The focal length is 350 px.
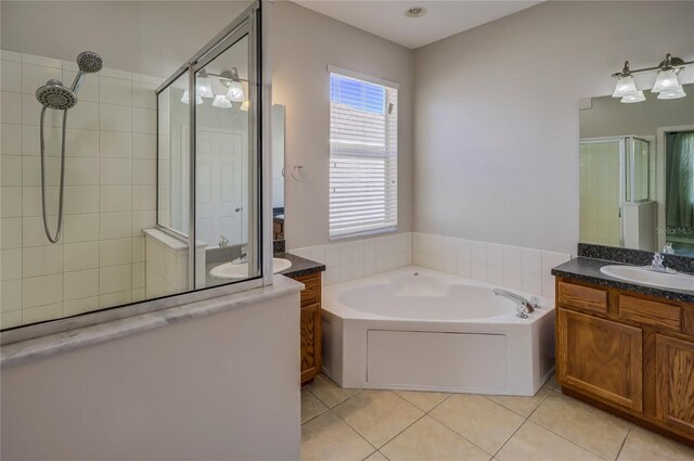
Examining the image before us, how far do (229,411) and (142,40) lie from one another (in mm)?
2015

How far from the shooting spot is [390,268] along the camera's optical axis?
350 centimetres

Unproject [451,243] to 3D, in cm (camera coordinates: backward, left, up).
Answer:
(-336, -100, -12)

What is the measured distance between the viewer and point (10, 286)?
1.24 m

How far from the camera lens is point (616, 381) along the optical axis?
2027 mm

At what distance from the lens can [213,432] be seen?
1.18 meters

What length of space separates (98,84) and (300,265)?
1505 millimetres

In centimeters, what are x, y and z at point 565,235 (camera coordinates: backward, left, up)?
(-264, -164, -4)

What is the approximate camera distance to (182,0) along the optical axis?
7.07 feet

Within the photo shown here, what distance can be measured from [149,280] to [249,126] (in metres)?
0.78

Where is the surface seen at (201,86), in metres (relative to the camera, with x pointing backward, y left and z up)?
(-1.97, 0.82, 0.81)

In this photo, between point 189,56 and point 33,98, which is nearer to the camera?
point 33,98

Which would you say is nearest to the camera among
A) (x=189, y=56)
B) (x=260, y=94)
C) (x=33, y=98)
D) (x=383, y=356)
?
(x=260, y=94)

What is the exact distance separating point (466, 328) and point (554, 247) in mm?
1040

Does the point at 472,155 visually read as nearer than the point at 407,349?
No

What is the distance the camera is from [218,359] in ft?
3.86

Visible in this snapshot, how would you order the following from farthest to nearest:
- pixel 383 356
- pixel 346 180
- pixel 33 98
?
pixel 346 180 → pixel 383 356 → pixel 33 98

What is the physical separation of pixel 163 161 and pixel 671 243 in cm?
315

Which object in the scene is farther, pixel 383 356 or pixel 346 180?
pixel 346 180

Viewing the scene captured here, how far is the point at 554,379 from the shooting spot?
250 centimetres

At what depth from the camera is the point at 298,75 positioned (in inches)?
107

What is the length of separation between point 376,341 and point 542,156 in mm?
1897

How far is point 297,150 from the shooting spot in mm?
2752
